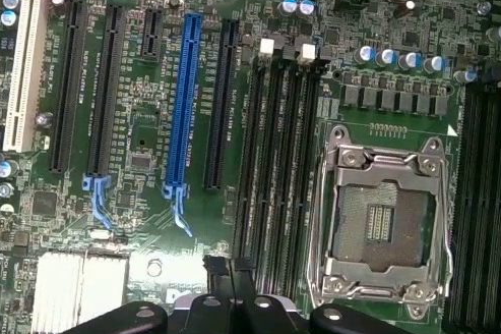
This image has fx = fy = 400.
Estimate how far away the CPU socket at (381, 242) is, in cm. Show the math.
True span: about 8.3 cm
Endpoints: (375, 300), (393, 149)
Span in pixels = sqrt((393 - 375)^2 + (300 - 149)^2) = 152 px
Depth = focal length * true span / span in pixels = 400 * 8.3 / 152 = 21.8 cm
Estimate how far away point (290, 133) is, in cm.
21.7
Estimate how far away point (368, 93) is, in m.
0.22
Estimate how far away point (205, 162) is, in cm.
21.7
